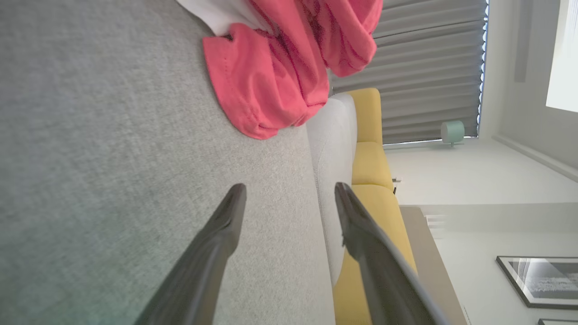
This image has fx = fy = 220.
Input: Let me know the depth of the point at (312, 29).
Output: About 18.6 centimetres from the camera.
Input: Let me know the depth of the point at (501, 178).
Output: About 201.4 centimetres from the camera.
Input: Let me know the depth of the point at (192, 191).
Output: About 12.3 centimetres from the camera.
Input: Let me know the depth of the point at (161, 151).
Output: About 10.6 centimetres from the camera.
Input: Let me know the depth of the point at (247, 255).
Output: About 16.7 centimetres from the camera.
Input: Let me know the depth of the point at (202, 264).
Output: About 6.5 centimetres from the camera.
